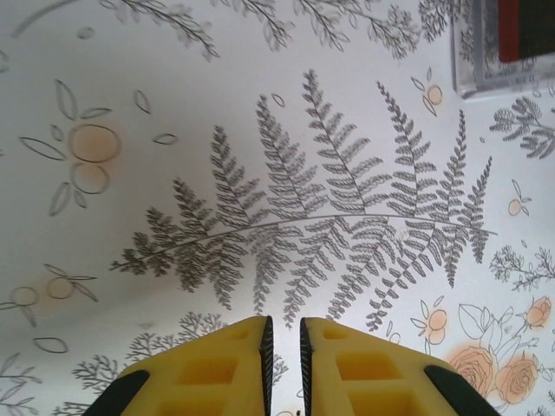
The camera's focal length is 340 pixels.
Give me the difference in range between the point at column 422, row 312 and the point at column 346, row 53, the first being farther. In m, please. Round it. 0.03 m.
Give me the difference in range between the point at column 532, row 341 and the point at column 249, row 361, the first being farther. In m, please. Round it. 0.12 m.
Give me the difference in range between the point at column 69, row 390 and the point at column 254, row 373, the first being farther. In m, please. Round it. 0.04 m.
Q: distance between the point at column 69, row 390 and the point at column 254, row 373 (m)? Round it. 0.08 m.
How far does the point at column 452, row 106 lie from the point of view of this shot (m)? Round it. 0.14 m.
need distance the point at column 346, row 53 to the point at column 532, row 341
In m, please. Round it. 0.18 m.
